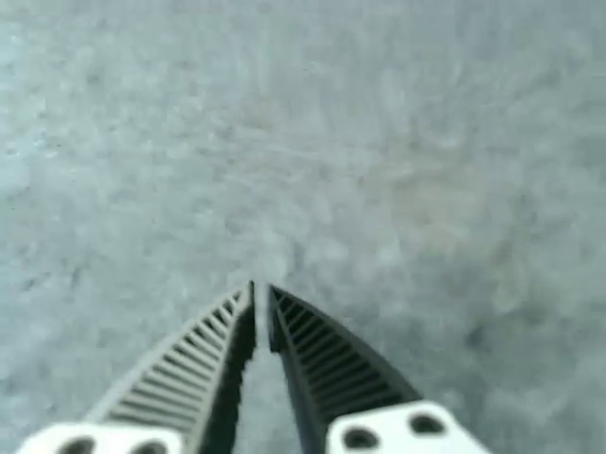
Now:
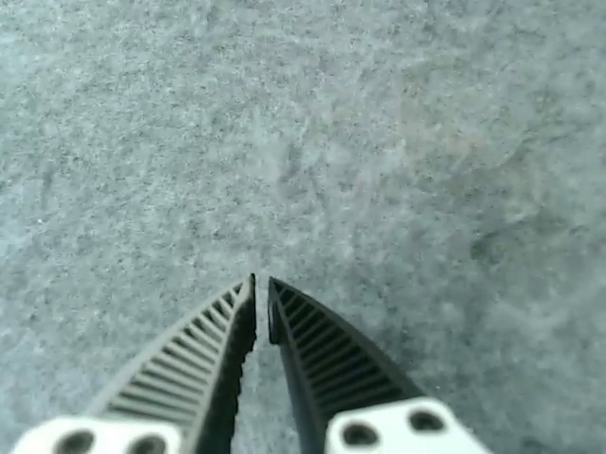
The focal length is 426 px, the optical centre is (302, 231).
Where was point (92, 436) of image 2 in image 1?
on the gripper
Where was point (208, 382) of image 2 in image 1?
on the gripper
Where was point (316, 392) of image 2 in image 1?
on the gripper
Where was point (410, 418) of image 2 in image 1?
on the gripper
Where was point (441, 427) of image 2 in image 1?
on the gripper
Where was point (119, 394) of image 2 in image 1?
on the gripper
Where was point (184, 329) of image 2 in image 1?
on the gripper
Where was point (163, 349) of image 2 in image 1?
on the gripper
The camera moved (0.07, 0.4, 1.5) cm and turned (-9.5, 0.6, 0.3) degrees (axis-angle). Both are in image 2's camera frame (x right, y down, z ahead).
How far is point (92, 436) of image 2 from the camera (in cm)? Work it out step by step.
Match in image 1: it moves with the camera, so can't triangulate
Depth by eye ≈ 7.3 cm
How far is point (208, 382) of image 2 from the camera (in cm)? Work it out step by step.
Match in image 1: it moves with the camera, so can't triangulate
Depth by eye ≈ 9.0 cm
